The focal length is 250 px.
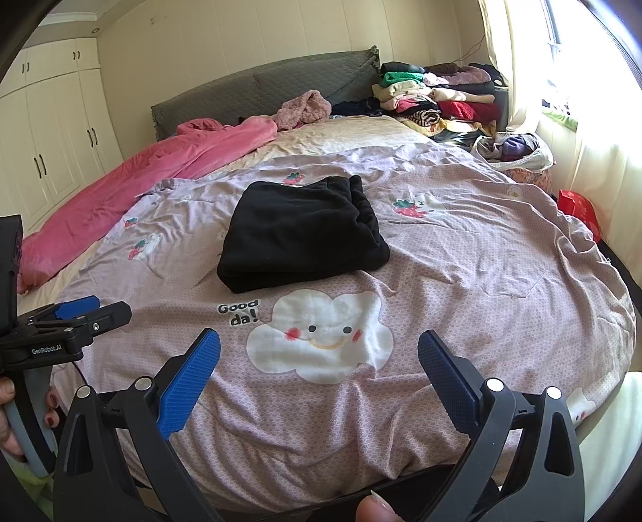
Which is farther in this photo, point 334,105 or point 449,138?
point 334,105

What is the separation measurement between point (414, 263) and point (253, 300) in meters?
0.179

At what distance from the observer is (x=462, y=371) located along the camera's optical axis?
72 mm

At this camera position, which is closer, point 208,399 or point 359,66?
point 208,399

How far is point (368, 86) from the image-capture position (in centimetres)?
164.7

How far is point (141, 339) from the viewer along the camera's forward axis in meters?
0.244

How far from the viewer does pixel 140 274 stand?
36.3 centimetres

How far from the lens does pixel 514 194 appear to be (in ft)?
1.145

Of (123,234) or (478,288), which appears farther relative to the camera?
(123,234)

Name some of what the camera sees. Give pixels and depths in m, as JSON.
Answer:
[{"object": "grey headboard", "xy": [273, 92], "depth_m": 1.695}]

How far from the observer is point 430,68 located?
49.88 inches

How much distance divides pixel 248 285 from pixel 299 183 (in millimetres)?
323

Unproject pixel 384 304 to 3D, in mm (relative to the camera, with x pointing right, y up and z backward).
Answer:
(63, -40, -233)

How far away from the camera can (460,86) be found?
46.88 inches

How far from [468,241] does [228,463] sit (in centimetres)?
36.5

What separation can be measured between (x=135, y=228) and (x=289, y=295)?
57.5 cm

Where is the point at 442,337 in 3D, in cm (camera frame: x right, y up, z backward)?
(10.6, -6.3, -18.5)

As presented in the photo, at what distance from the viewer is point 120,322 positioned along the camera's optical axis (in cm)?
13.9
